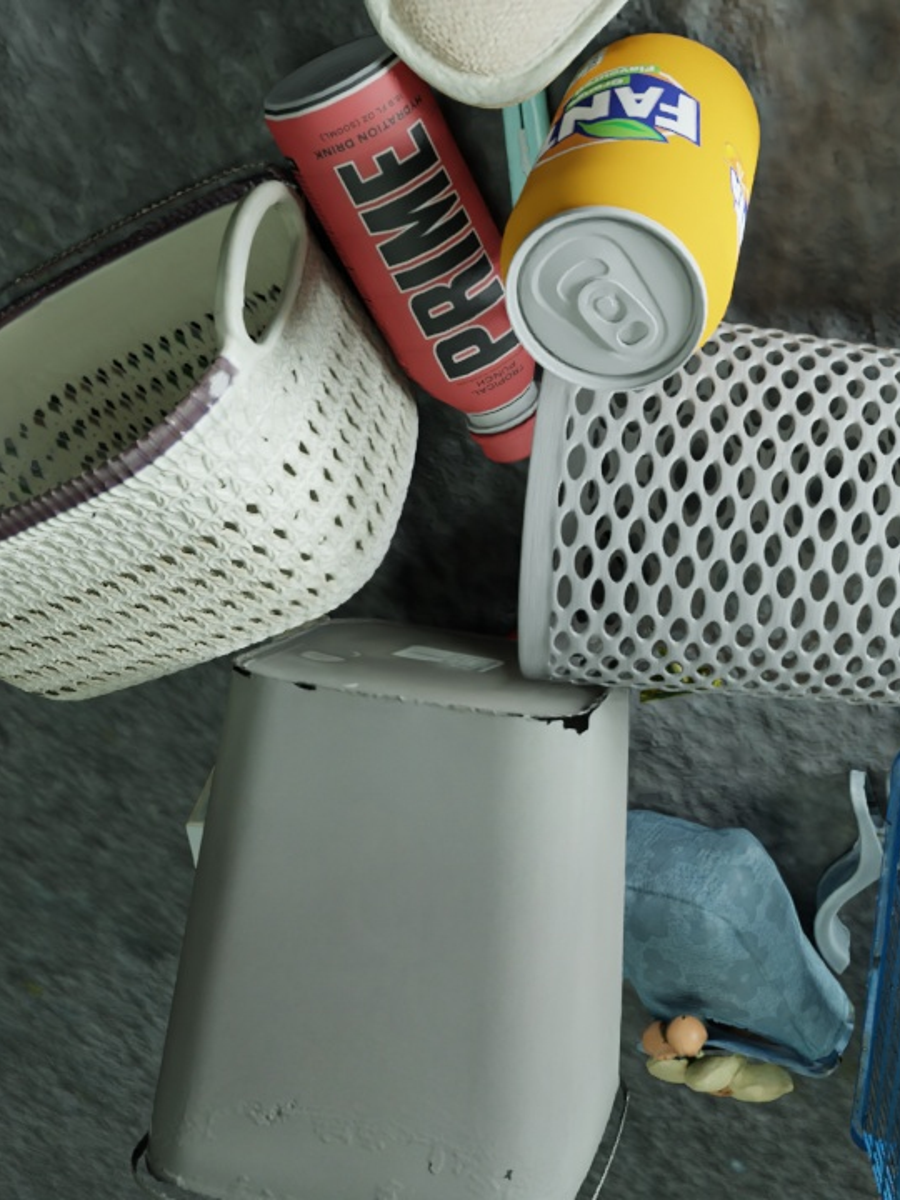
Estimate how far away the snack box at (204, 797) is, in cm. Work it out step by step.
Edge pixels: (311, 620), (191, 861)
True size ≈ 13.6 cm
Size in the image = √((311 − 191)² + (861 − 620)²) = 269 px
Focal length ≈ 1530 px
Distance = focal length × true size ÷ size in the image = 1530 × 13.6 ÷ 269 = 77.4 cm
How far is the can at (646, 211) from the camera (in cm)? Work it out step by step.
Edge pixels: (668, 33), (590, 387)
True size ≈ 13.0 cm
Size in the image = √((668 − 590)² + (387 − 33)²) = 362 px
Distance = focal length × true size ÷ size in the image = 1530 × 13.0 ÷ 362 = 54.9 cm
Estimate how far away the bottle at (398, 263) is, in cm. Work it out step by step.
Edge pixels: (316, 58), (529, 452)
True size ≈ 18.3 cm
Size in the image = √((529 − 316)² + (452 − 58)²) = 448 px
Distance = focal length × true size ÷ size in the image = 1530 × 18.3 ÷ 448 = 62.5 cm
